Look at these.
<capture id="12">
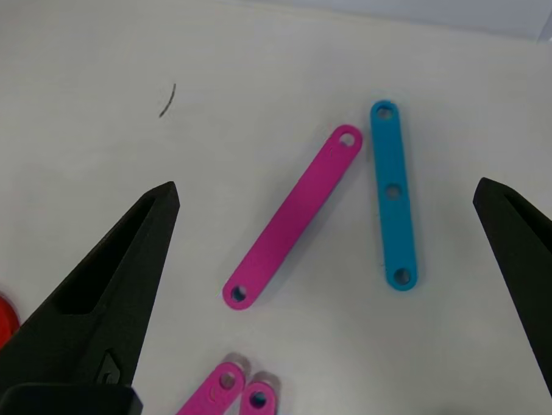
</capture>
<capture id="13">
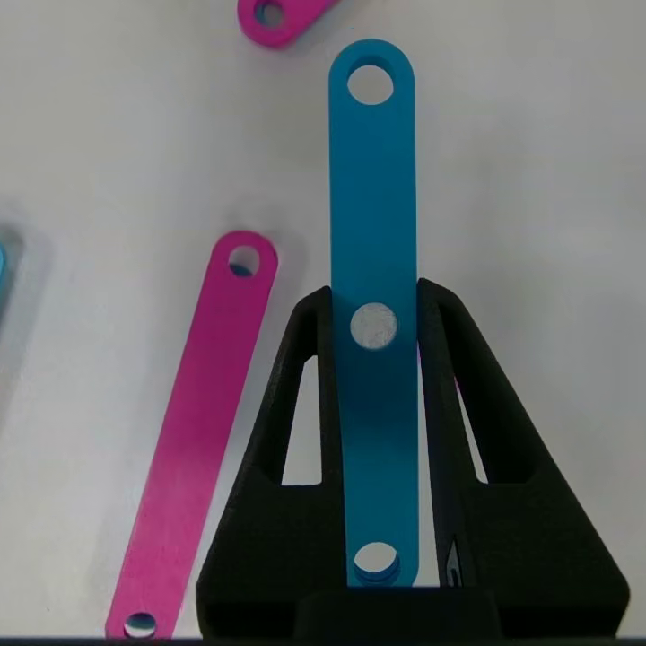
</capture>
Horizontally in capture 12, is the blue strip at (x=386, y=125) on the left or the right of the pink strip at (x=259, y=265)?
right
